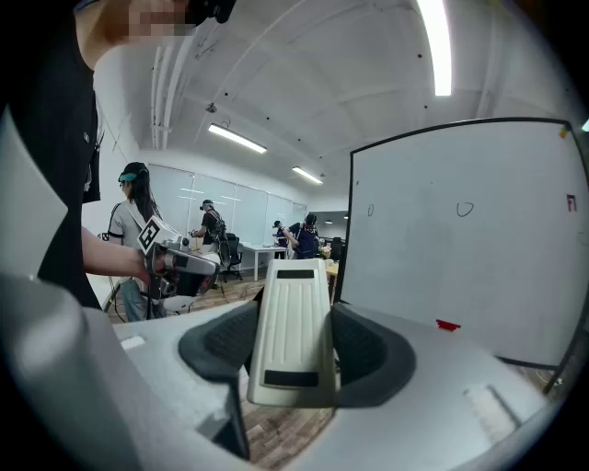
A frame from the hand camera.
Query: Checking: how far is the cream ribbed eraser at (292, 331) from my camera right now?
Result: Approx. 3.1 inches
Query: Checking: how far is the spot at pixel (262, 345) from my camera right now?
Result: Approx. 2.9 inches
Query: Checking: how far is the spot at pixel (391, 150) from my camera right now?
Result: Approx. 23.9 inches
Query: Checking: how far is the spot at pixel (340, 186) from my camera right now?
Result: Approx. 206.7 inches
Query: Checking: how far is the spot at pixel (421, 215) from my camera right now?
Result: Approx. 19.7 inches
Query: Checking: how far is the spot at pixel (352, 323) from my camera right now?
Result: Approx. 2.7 inches
